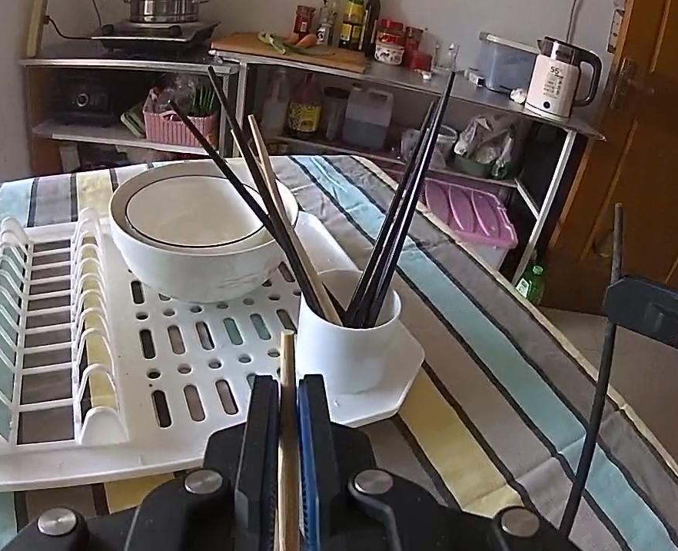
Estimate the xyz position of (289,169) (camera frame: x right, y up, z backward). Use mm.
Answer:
(-68, 148, -647)

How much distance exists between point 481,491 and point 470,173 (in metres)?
1.49

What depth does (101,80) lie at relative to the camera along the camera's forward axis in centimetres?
133.8

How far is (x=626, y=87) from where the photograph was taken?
4.102 feet

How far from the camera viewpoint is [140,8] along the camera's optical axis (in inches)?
48.25

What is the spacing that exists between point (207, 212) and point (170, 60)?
1.02 meters

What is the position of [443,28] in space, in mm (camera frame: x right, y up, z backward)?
(397, 889, -1520)

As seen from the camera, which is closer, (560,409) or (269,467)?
(269,467)

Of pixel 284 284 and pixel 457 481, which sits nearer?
pixel 457 481

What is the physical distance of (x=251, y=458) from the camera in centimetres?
8.6

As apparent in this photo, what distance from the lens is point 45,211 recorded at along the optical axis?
45.5 centimetres

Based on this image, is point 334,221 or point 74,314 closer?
point 74,314

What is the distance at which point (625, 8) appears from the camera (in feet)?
3.72

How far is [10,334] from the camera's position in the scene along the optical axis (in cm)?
30.0

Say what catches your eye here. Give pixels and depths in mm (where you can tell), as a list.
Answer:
- white drying rack (51, 344): 310 mm
- striped tablecloth (513, 406): 361 mm
- wooden chopstick (290, 536)
- white utensil cup (349, 348): 303 mm
- kettle (559, 79): 1193 mm

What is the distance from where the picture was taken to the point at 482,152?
1637 millimetres

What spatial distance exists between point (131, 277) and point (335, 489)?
368 millimetres

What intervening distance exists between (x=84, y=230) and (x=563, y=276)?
168.4 centimetres
